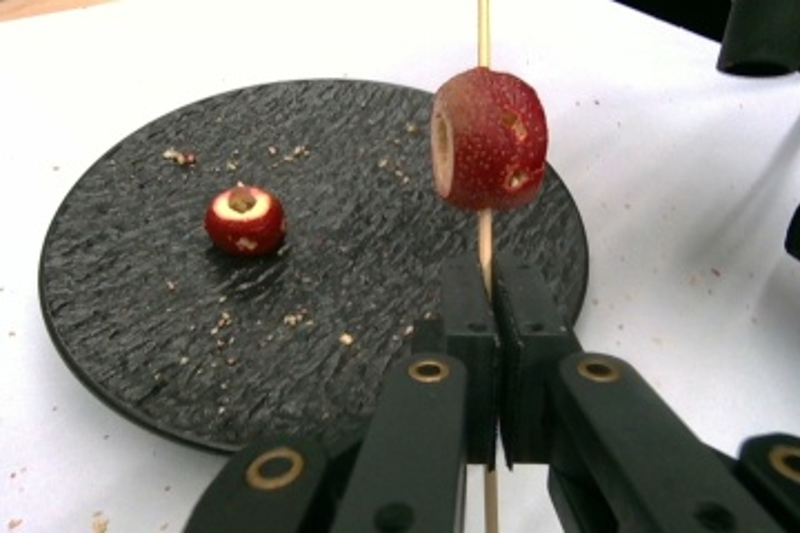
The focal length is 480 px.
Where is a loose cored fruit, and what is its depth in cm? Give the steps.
Position in the image: (243, 220)
Edges: (205, 220), (283, 220)
Size in the image = 283 - 205 = 78 px
True size: about 2.9 cm
Depth = focal length * true size / size in the image = 480 * 2.9 / 78 = 17.8 cm
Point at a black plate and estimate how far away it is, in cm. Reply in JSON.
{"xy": [132, 323], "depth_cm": 15.9}
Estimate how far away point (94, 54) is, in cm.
30.2
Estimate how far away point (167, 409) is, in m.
0.138
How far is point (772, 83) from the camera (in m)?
0.377
